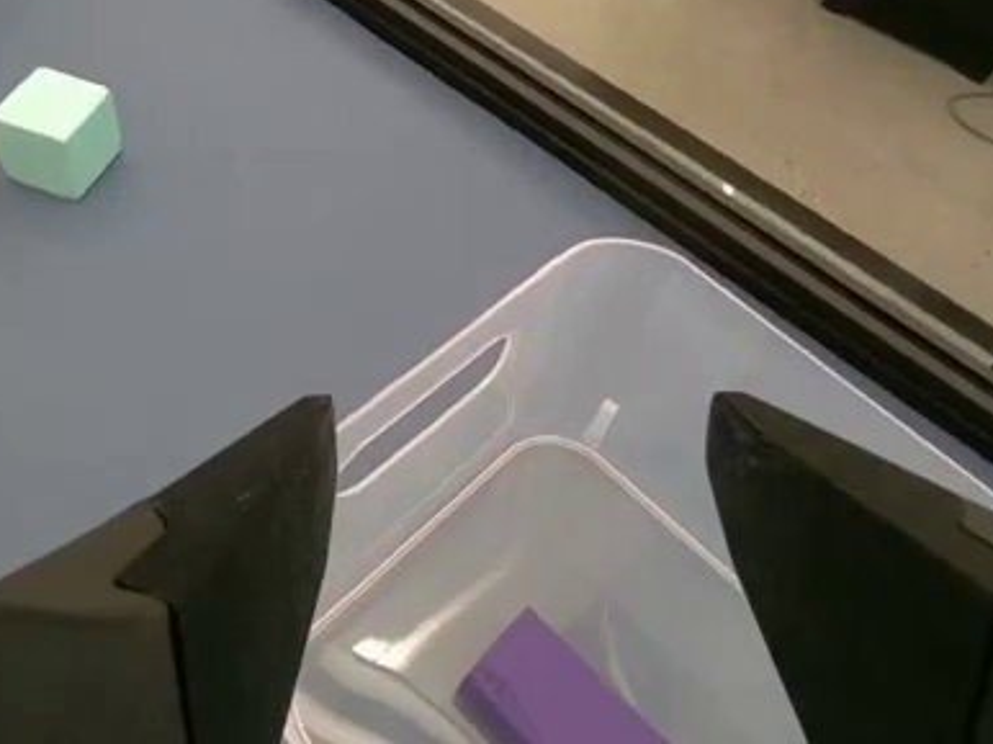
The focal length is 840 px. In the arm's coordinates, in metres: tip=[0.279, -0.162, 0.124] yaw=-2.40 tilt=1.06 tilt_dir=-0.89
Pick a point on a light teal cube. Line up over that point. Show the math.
Light teal cube: at (55, 127)
Spot straight below the gripper: (416, 698)
Offset right in the image: about -0.129 m
Offset up in the image: about 0.164 m
Image right, in the arm's axes = (cos(yaw), sin(yaw)) = (cos(-2.40), sin(-2.40)) = (-0.737, -0.675)
Image up, in the arm's axes = (-sin(yaw), cos(yaw)) = (0.675, -0.737)
Move = offset right * image right + offset up * image up = -0.129 * (-0.737, -0.675) + 0.164 * (0.675, -0.737) = (0.206, -0.034) m
New position = tip + move = (0.279, -0.162) + (0.206, -0.034) = (0.485, -0.196) m
Length of the move = sqrt(0.206^2 + (-0.034)^2) = 0.209 m
Lined up before the move (within 0.02 m)? 0.209 >= 0.02, so no
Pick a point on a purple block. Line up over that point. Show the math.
Purple block: at (533, 696)
Spot straight below the gripper: (416, 698)
Offset right in the image: about 0.027 m
Offset up in the image: about -0.003 m
Image right, in the arm's axes = (cos(yaw), sin(yaw)) = (cos(-2.40), sin(-2.40)) = (-0.737, -0.675)
Image up, in the arm's axes = (-sin(yaw), cos(yaw)) = (0.675, -0.737)
Move = offset right * image right + offset up * image up = 0.027 * (-0.737, -0.675) + (-0.003) * (0.675, -0.737) = (-0.022, -0.016) m
New position = tip + move = (0.279, -0.162) + (-0.022, -0.016) = (0.257, -0.178) m
Length of the move = sqrt((-0.022)^2 + (-0.016)^2) = 0.027 m
Lined up before the move (within 0.02 m)? 0.027 >= 0.02, so no
